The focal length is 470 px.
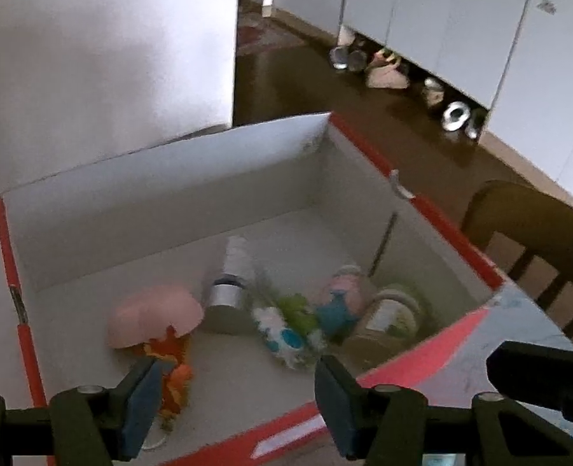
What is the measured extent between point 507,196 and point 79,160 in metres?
1.038

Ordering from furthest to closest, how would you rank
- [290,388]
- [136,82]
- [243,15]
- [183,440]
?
[243,15]
[136,82]
[290,388]
[183,440]

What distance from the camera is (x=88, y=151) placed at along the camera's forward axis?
45.88 inches

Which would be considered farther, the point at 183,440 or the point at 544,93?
the point at 544,93

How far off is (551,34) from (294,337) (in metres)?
1.833

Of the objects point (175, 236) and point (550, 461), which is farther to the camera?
point (175, 236)

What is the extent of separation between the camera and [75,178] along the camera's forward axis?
1.027ft

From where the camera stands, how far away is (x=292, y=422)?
226 mm

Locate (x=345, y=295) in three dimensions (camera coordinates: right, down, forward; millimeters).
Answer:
(43, 45, 343)

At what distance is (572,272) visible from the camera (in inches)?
19.88

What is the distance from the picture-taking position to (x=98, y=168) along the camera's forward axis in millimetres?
319

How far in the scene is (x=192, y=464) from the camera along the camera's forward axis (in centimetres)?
20.2

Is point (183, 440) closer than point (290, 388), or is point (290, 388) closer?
point (183, 440)

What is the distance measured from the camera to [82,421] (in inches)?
3.35

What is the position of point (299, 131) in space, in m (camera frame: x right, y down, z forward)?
(0.011, -0.086, 0.397)

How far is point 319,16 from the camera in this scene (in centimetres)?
260.5

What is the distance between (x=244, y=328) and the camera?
35.3cm

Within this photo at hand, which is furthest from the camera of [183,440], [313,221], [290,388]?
[313,221]

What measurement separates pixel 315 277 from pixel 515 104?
1.842m

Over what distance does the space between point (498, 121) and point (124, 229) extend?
1996 millimetres

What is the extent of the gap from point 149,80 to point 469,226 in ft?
2.966

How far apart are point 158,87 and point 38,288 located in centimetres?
94.6

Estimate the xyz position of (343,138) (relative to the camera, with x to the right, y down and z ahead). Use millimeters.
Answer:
(48, -79, 394)
